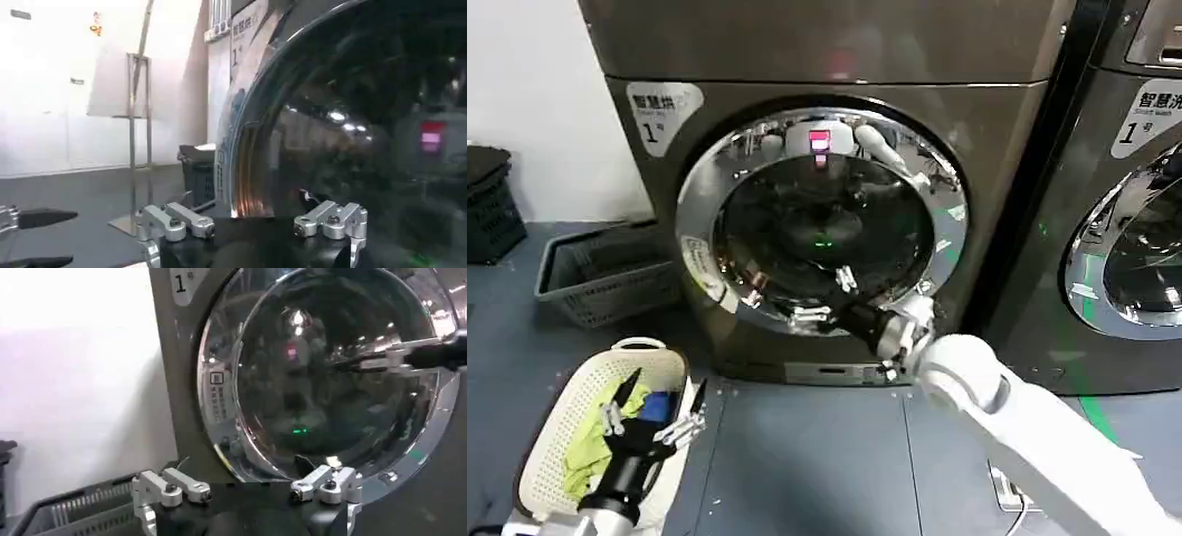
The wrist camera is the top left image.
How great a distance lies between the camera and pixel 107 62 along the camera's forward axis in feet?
4.164

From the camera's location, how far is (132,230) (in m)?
1.452

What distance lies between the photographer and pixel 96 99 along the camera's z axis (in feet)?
4.221
